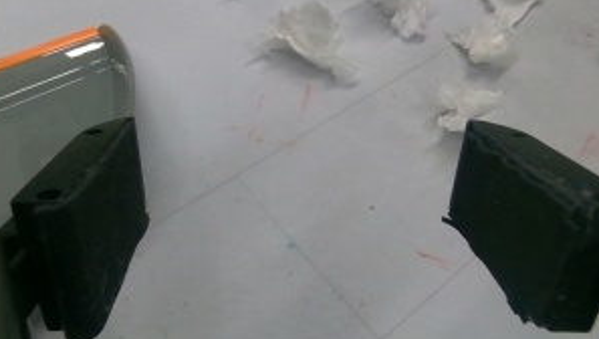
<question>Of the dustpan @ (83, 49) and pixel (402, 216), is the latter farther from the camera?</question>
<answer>No.</answer>
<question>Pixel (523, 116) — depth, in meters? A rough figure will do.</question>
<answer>0.23 meters.</answer>
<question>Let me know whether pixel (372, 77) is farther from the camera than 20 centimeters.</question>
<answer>Yes.</answer>
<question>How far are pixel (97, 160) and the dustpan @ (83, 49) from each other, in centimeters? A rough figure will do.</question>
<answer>18 centimeters.</answer>
